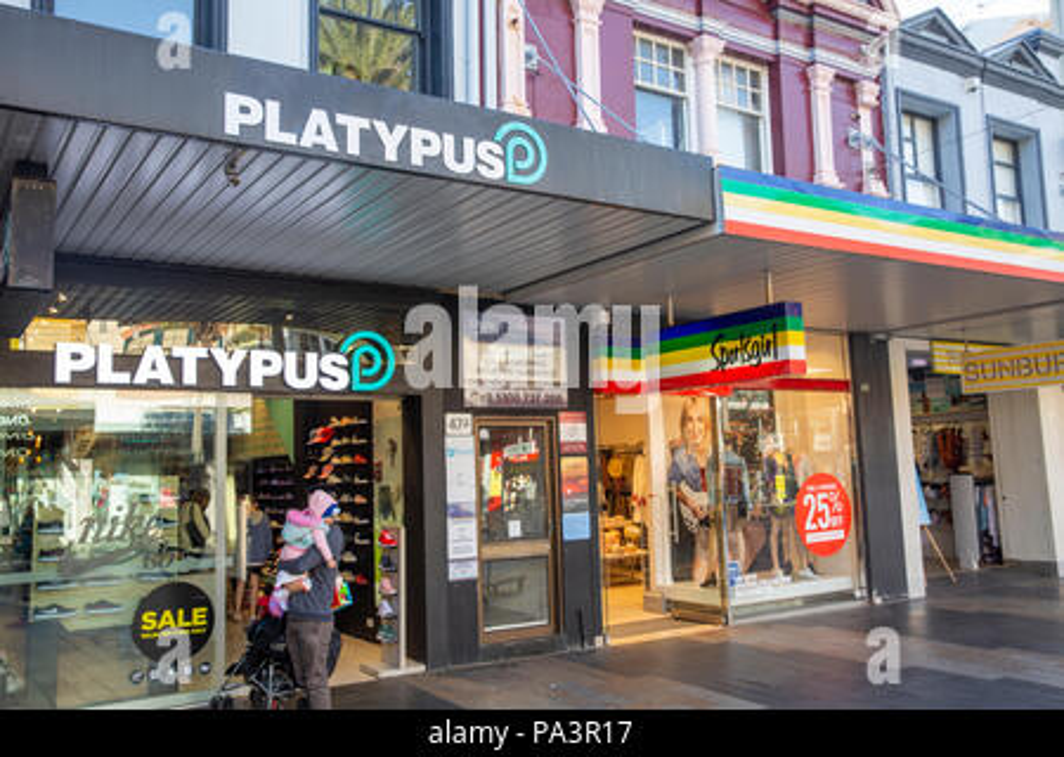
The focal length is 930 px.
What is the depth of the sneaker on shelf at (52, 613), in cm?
731.6
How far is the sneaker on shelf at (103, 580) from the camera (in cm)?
759.6
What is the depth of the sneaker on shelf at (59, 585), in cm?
736.3
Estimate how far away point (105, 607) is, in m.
7.566
